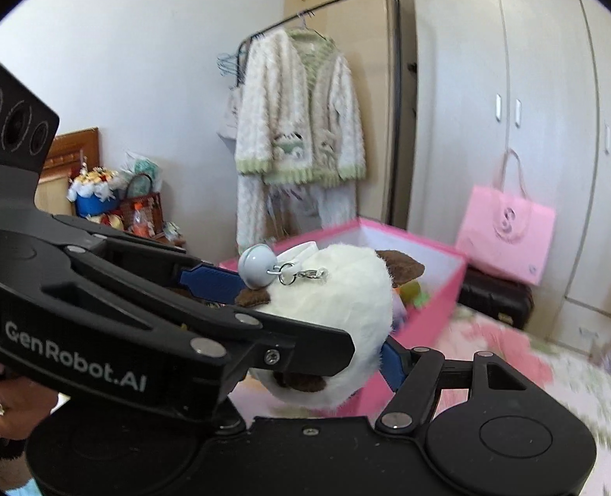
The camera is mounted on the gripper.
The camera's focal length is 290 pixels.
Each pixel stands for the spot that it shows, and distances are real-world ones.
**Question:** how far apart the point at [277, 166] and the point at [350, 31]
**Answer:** ~81.4 cm

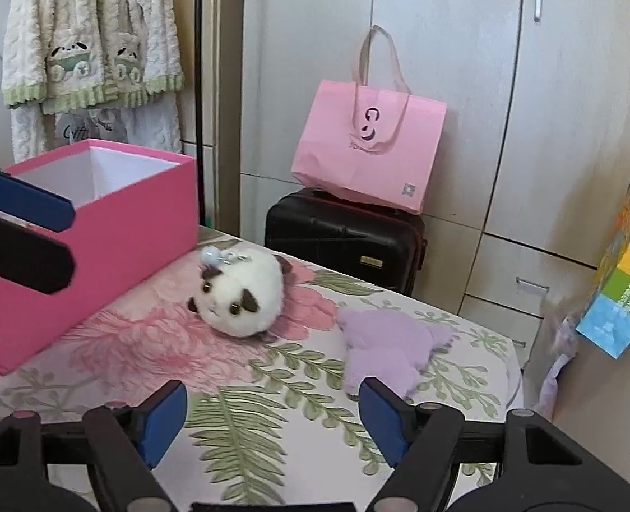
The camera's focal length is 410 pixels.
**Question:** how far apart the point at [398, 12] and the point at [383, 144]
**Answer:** ~33.9 cm

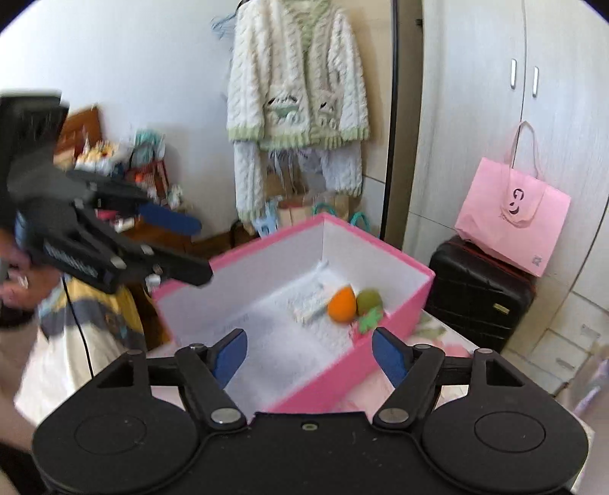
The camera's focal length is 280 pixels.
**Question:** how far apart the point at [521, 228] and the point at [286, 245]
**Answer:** ~67.3 cm

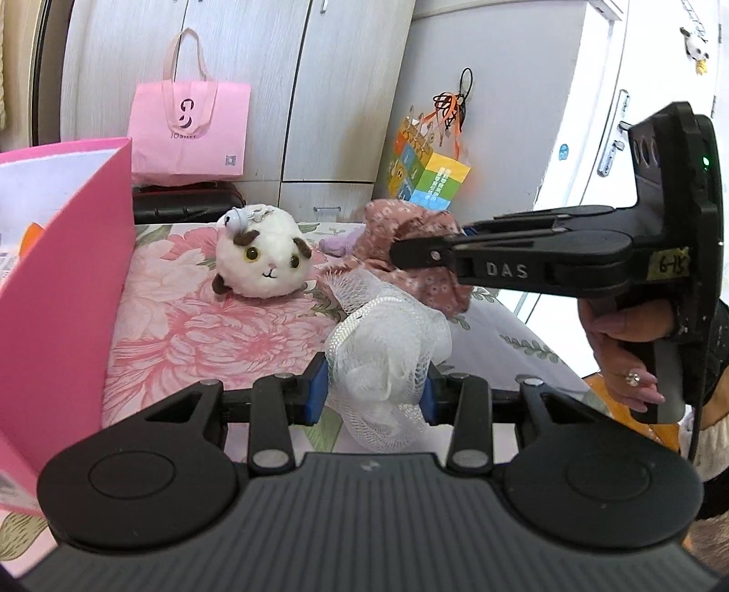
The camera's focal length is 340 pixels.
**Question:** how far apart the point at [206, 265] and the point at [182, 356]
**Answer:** ~11.7 cm

